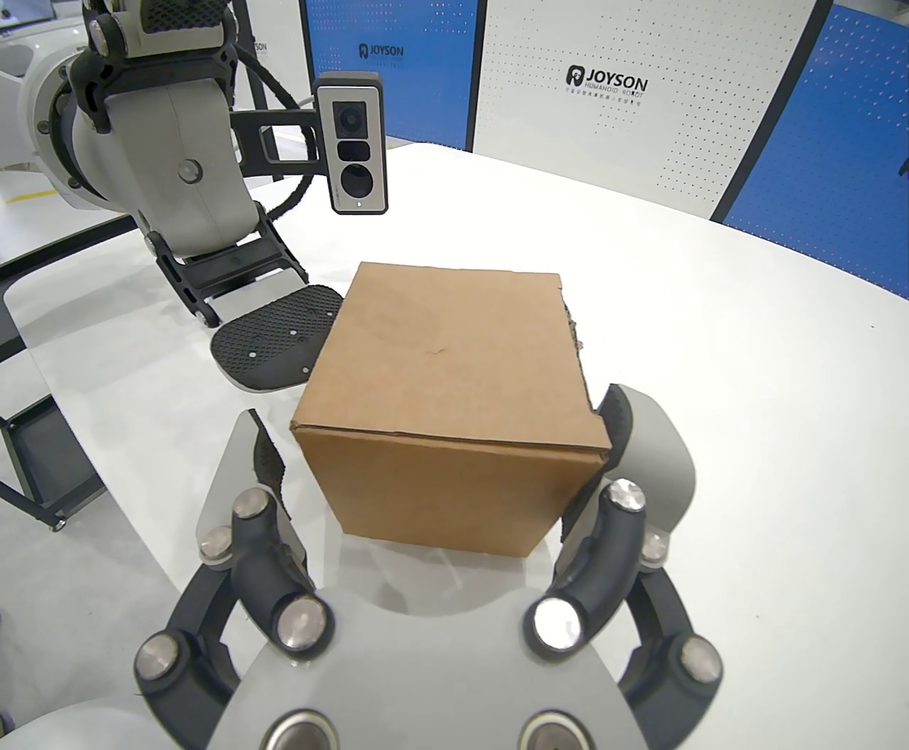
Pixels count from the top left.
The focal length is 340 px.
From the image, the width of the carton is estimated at 0.08 m.
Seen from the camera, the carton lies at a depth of 0.10 m.
